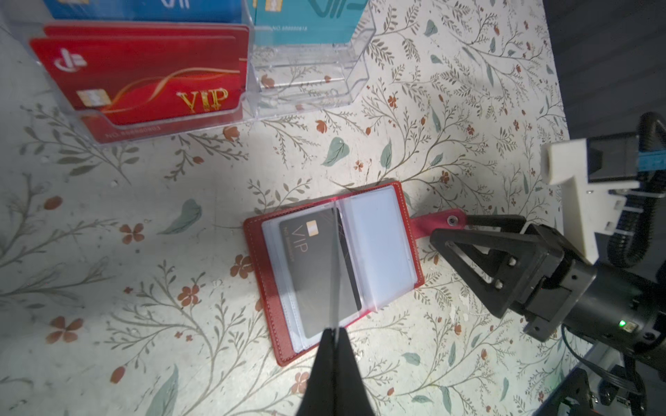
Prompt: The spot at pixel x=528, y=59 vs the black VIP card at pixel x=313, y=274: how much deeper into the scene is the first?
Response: Roughly 9.5 inches.

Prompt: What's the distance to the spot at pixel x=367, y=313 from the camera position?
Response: Roughly 8.5 inches.

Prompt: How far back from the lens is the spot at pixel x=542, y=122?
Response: Roughly 16.8 inches.

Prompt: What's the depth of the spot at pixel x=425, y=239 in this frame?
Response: Roughly 10.2 inches.

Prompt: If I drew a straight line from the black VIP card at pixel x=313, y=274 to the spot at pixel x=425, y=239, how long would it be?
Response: Roughly 5.5 inches.

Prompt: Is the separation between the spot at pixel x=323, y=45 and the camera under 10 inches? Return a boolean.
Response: True

